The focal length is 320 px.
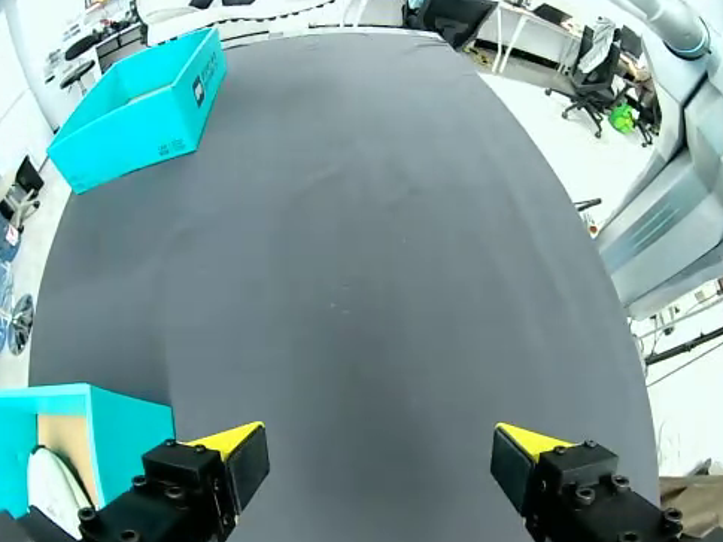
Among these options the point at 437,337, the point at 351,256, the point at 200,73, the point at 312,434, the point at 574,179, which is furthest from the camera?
the point at 574,179

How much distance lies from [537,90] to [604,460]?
3400 millimetres

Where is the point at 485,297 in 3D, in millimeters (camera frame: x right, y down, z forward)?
(154, 30, 372)

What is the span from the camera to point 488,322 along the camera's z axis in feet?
1.167

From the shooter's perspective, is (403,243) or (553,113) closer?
(403,243)

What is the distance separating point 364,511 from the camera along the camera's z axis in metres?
0.248

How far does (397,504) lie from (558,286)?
1.172 feet

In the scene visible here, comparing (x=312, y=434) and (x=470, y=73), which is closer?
(x=312, y=434)

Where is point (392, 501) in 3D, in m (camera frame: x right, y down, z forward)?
(0.028, 0.230, 0.254)

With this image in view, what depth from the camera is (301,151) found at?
47.8 centimetres

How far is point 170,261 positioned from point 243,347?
0.169m

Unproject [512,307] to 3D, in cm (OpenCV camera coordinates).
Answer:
(19.1, 4.3, 36.7)

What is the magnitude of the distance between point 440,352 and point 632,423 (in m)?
0.336

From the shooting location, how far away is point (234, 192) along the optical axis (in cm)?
42.9

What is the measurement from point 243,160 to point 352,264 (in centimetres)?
26.4

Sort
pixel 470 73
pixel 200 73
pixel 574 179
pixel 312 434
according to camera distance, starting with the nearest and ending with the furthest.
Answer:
pixel 312 434, pixel 200 73, pixel 470 73, pixel 574 179

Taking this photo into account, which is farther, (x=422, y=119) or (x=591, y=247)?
(x=422, y=119)

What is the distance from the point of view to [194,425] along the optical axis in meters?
0.276

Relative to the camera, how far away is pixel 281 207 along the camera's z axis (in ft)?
1.371

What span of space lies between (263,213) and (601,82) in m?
3.071

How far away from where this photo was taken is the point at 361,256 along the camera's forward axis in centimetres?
38.7

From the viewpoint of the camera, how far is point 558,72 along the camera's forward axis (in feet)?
9.512

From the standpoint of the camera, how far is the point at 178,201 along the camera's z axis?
42.0 cm
